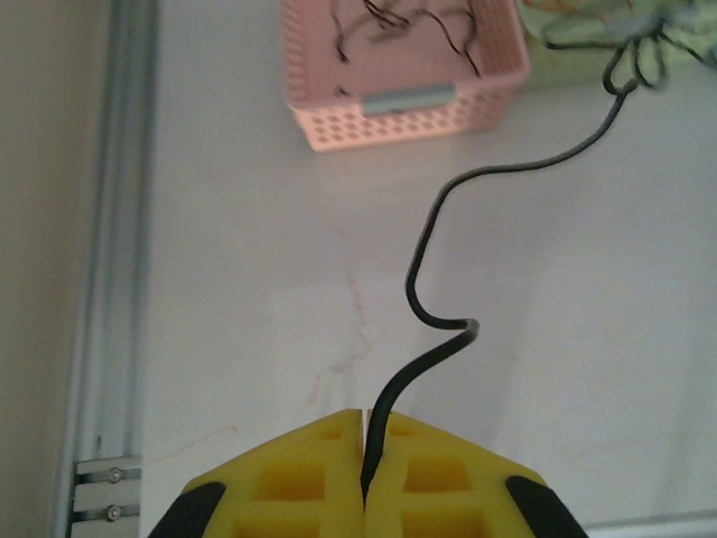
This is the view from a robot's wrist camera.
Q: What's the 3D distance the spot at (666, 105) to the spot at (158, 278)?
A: Around 526 millimeters
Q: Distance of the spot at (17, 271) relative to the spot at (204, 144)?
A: Around 212 millimeters
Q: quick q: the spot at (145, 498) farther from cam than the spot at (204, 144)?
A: No
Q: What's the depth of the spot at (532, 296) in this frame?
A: Around 385 millimeters
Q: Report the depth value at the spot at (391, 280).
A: Around 401 millimeters
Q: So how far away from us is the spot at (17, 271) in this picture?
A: Around 398 millimeters
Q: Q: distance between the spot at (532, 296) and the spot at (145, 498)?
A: Around 370 millimeters
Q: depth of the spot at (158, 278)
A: Around 423 millimeters
